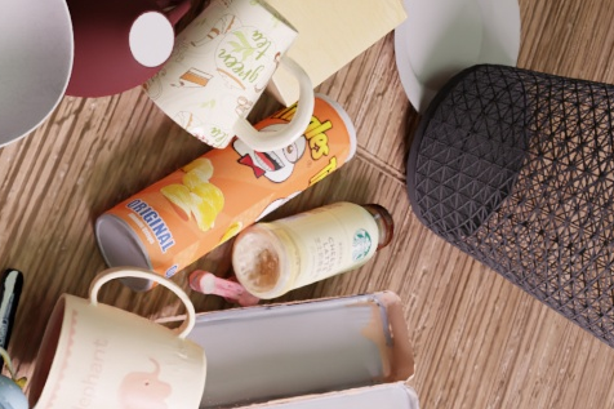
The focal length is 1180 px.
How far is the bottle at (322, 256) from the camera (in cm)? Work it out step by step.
Edge pixels: (233, 273), (390, 214)
Physical size parallel to the image plane ≈ 13.3 cm
Size in the image = √((390 − 233)² + (273 − 214)²) = 168 px
Depth = focal length × physical size / size in the image = 1180 × 13.3 / 168 = 93.4 cm
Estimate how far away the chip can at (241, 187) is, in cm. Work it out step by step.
Edge pixels: (105, 262), (350, 119)
Physical size parallel to the image plane ≈ 21.2 cm
Size in the image = √((350 − 105)² + (262 − 119)²) = 284 px
Depth = focal length × physical size / size in the image = 1180 × 21.2 / 284 = 88.1 cm
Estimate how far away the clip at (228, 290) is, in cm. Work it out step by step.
Edge pixels: (188, 277), (260, 299)
Physical size parallel to the image plane ≈ 5.8 cm
Size in the image = √((260 − 188)² + (299 − 277)²) = 75 px
Depth = focal length × physical size / size in the image = 1180 × 5.8 / 75 = 91.3 cm
